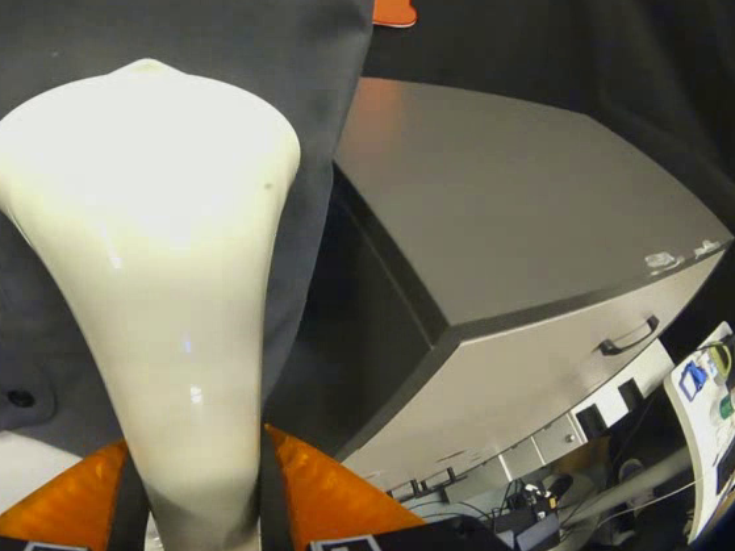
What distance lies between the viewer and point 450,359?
0.203 m

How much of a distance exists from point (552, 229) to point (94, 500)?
27.7 centimetres

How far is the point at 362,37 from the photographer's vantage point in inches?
5.90

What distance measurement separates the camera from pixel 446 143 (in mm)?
311

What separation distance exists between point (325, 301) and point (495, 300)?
101 mm

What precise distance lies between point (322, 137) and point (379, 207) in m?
0.063

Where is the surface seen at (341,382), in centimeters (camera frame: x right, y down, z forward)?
(-1.3, 7.2, 25.1)

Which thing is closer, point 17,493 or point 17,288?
point 17,288

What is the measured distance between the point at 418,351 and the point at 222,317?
109mm

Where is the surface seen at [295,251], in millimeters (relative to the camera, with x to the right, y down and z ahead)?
(-34, -13, 203)

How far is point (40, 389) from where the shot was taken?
0.604ft

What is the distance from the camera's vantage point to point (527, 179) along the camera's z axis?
306 millimetres

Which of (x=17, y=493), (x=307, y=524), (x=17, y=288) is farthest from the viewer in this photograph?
(x=17, y=493)

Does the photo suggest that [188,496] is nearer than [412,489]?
Yes

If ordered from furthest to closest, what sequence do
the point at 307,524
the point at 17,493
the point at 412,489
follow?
the point at 412,489 > the point at 17,493 > the point at 307,524

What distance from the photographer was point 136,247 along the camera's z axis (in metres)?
0.094

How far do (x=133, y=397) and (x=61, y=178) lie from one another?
73mm

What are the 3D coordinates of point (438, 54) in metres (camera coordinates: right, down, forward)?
(0.251, -0.657, 1.022)

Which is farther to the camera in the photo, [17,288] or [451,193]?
[451,193]

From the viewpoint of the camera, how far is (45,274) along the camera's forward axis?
15.3 centimetres

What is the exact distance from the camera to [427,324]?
0.186 meters

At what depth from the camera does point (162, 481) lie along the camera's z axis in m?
0.099

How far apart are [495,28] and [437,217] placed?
1.173m
